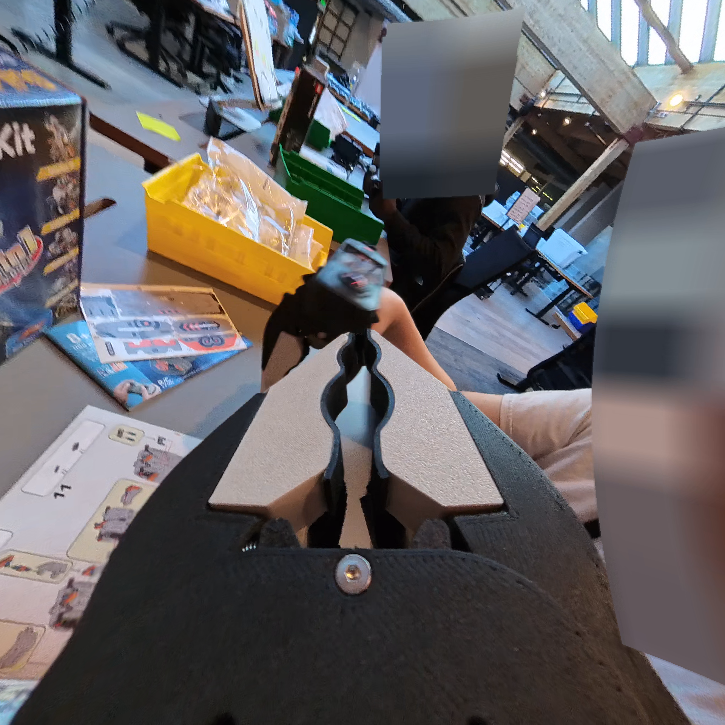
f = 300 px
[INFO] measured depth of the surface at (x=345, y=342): 12.1 cm.
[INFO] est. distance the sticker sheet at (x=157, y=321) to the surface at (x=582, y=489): 57.5 cm.
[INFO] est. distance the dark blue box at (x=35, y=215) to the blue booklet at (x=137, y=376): 16.5 cm.
